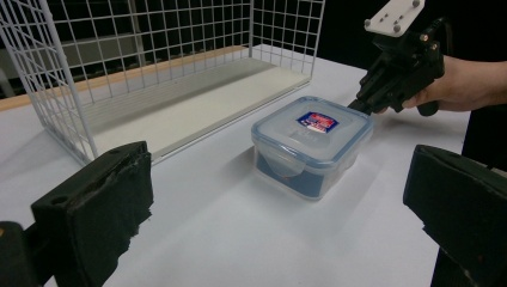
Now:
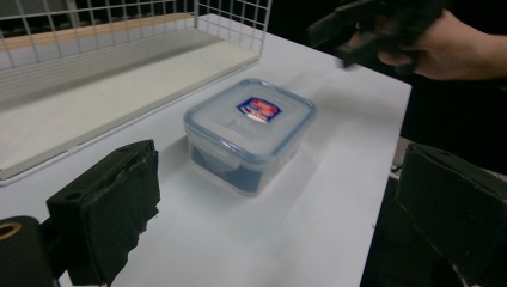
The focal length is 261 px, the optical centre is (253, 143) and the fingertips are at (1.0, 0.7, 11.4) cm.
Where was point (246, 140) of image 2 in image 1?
[308, 148]
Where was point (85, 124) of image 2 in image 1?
[168, 139]
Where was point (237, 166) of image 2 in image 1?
[300, 171]
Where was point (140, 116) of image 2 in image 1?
[211, 131]
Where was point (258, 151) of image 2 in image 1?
[320, 157]
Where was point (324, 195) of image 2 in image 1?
[385, 203]
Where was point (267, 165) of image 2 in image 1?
[329, 169]
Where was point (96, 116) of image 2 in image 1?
[176, 132]
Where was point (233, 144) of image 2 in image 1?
[297, 150]
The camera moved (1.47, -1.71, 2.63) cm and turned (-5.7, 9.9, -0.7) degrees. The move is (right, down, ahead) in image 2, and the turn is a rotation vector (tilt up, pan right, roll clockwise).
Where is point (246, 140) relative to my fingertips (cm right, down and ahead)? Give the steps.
In image 1: (308, 148)
Lens distortion: small
With the camera's turn undone = (308, 148) rotated by (5.7, -9.9, 0.7) degrees = (262, 122)
Disparity in y = 122 - 140 = -18 px
Pixels from centre = 122 - 143 = -21 px
Depth = (focal length * move down - pixels from centre * move ahead) / disparity = (261 * (-1.71) - (-21) * 2.63) / (-18) = (-446.31 - (-55.23)) / (-18) = -391.08 / (-18) = 21.7 cm
Right of the camera = (x - centre x) * depth / focal length = (246 - 253) * 21.7 / 261 = -0.6 cm
Down from the camera = (y - centre y) * depth / focal length = (140 - 143) * 21.7 / 261 = -0.2 cm
Offset = (right, down, depth) - fingertips = (-0.6, -0.2, 21.7) - (1.0, 0.7, 11.4) = (-1.6, -0.9, 10.3) cm
Between the fingers? no
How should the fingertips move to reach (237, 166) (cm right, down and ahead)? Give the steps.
In image 1: (300, 171)
Lens distortion: small
With the camera's turn undone = (300, 171) rotated by (5.7, -9.9, 0.7) degrees = (254, 145)
Disparity in y = 145 - 166 = -21 px
Pixels from centre = 145 - 143 = 2 px
Depth = (focal length * move down - pixels from centre * move ahead) / disparity = (261 * (-1.71) - 2 * 2.63) / (-21) = (-446.31 - 5.26) / (-21) = -451.57 / (-21) = 21.5 cm
Right of the camera = (x - centre x) * depth / focal length = (237 - 253) * 21.5 / 261 = -1.3 cm
Down from the camera = (y - centre y) * depth / focal length = (166 - 143) * 21.5 / 261 = 1.9 cm
Offset = (right, down, depth) - fingertips = (-1.3, 1.9, 21.5) - (1.0, 0.7, 11.4) = (-2.3, 1.2, 10.1) cm
Between the fingers? no
